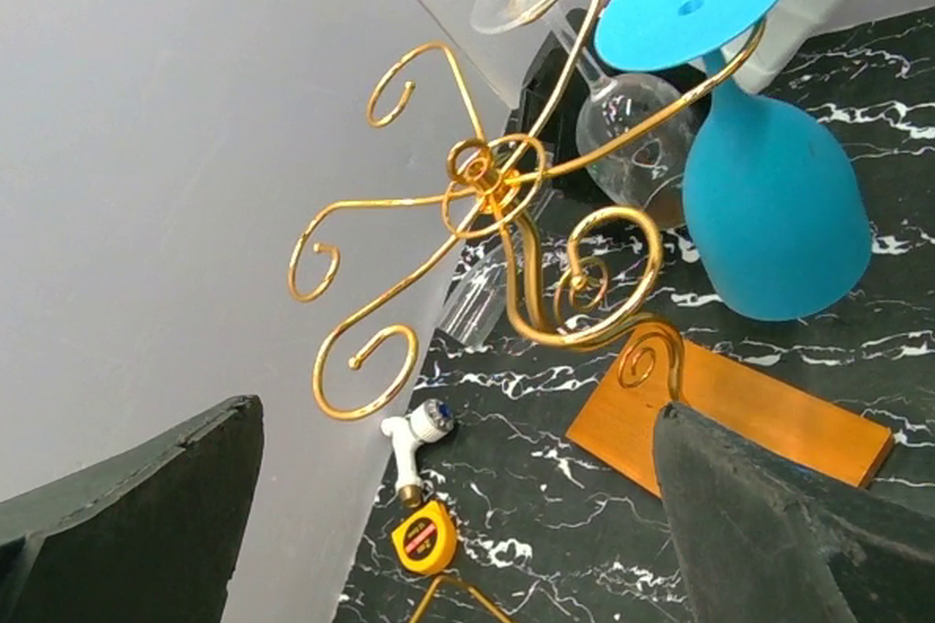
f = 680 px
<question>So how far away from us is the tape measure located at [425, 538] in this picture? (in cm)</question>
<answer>about 62.8 centimetres</answer>
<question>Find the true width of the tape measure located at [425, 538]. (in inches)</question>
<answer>about 2.4 inches</answer>
